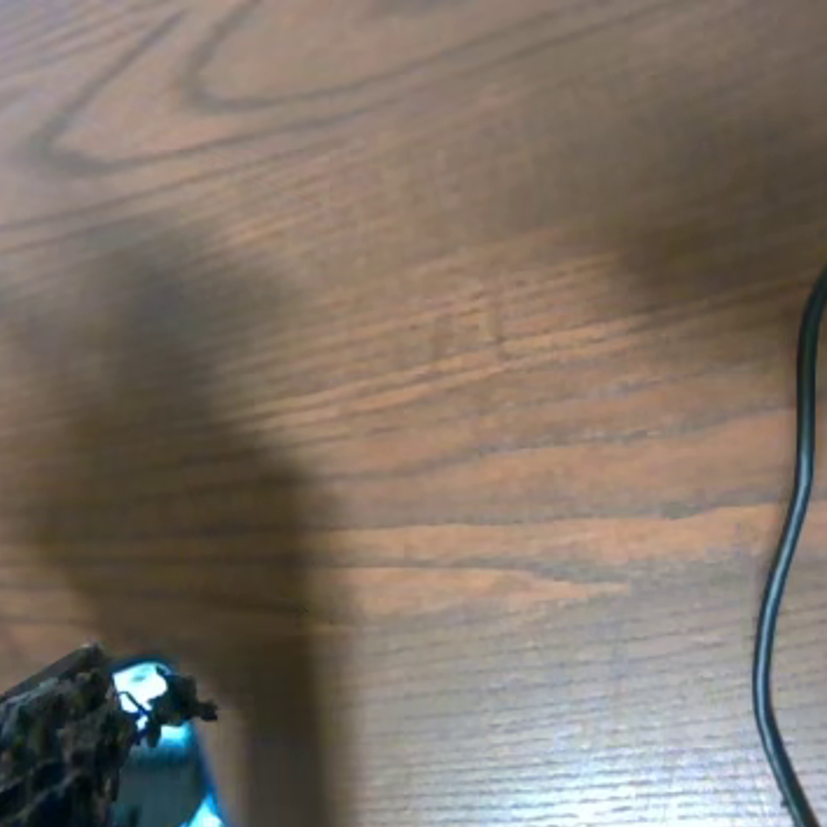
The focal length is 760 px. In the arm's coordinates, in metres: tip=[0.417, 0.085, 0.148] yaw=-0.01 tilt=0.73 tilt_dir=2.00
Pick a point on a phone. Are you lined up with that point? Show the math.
Phone: at (169, 797)
Spot straight below the gripper: (649, 629)
Error right in the image ~ -0.121 m
Error up in the image ~ -0.045 m
Image right, in the arm's axes = (cos(yaw), sin(yaw)) = (cos(-0.01), sin(-0.01)) = (1.000, -0.010)
Image up, in the arm's axes = (-sin(yaw), cos(yaw)) = (0.010, 1.000)
Move = error right * image right + error up * image up = -0.121 * (1.000, -0.010) + (-0.045) * (0.010, 1.000) = (-0.121, -0.044) m
Target = tip + move = (0.417, 0.085) + (-0.121, -0.044) = (0.296, 0.041) m
Length of the move = sqrt((-0.121)**2 + (-0.044)**2) = 0.129 m
Lined up (within 0.02 m)? 0.129 >= 0.02, so no
